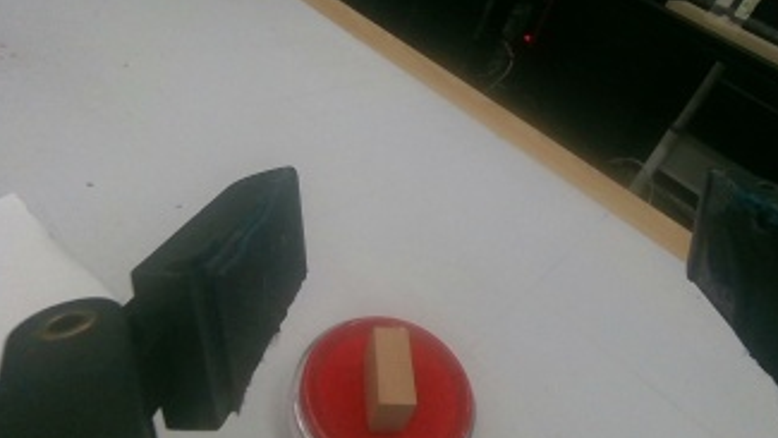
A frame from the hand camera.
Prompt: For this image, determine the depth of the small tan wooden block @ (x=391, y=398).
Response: roughly 19.3 cm

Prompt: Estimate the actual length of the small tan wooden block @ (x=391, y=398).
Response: roughly 3.9 cm

